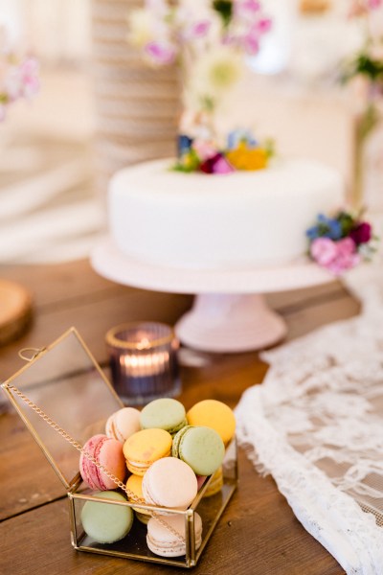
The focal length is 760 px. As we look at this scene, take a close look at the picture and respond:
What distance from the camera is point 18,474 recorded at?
1048 mm

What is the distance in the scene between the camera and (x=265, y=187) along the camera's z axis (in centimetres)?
138

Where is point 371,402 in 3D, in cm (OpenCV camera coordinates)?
(28, 18, 121)

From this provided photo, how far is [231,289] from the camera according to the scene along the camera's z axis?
4.30 feet

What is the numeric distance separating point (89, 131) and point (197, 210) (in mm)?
3634

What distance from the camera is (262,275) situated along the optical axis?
1341mm

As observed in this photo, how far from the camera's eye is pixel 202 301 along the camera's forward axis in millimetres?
1522

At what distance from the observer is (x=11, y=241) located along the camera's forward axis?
7.70ft

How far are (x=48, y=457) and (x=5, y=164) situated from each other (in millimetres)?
3137

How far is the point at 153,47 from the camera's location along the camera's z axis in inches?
65.4

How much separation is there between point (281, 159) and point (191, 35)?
0.34m

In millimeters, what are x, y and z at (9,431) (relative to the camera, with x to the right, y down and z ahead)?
(-280, 221, 1171)

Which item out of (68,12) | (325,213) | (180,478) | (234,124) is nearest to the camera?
(180,478)

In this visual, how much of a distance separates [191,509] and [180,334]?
2.38 ft

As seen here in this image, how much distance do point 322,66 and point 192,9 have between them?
4025mm

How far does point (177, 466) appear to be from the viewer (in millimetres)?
815

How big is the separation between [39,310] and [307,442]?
79 centimetres

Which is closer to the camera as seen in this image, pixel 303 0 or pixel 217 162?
pixel 217 162

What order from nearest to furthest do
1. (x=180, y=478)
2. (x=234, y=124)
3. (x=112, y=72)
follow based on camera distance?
(x=180, y=478), (x=112, y=72), (x=234, y=124)

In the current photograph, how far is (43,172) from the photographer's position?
344 centimetres

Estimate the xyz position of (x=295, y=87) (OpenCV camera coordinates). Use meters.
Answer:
(0.76, -1.47, 5.61)

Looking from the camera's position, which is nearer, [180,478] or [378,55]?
[180,478]

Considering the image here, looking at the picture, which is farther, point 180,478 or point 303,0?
point 303,0
